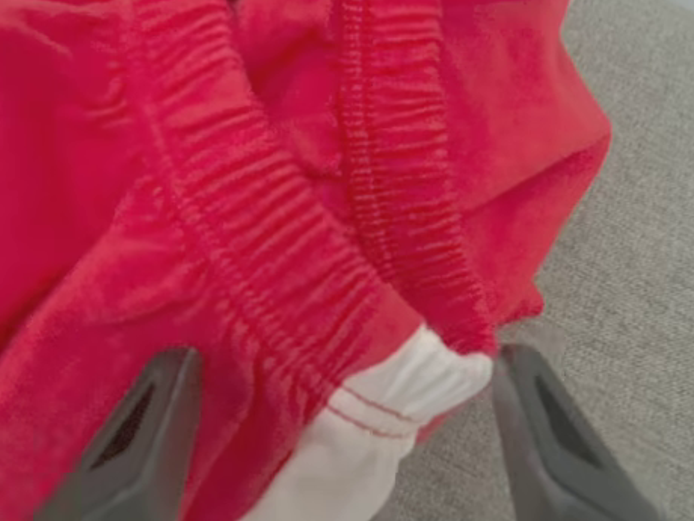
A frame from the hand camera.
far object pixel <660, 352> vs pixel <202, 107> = Pixel <660, 352>.
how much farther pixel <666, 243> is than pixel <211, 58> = 2.8 in.
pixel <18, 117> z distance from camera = 4.6 in.
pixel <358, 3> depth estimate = 4.4 in.
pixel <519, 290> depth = 5.0 in.
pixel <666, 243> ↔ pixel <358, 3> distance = 4.1 in.
